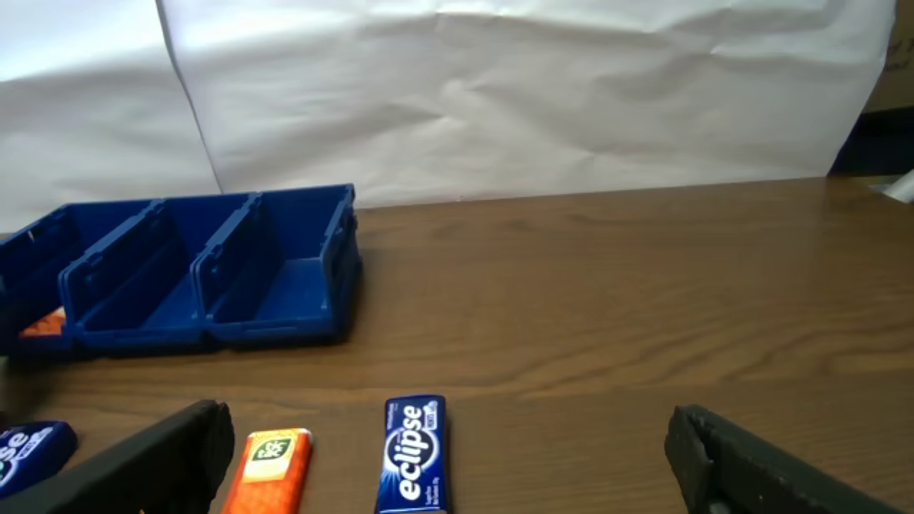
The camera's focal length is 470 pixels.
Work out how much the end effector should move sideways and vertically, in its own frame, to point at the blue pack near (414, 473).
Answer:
Left by 2.3 centimeters, down by 14.6 centimeters
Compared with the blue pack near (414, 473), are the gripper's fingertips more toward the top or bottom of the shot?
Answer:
Top
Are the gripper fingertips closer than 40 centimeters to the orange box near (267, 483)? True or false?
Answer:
True
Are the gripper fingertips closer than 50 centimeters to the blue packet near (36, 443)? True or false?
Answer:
True
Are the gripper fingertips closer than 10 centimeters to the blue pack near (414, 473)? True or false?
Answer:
False
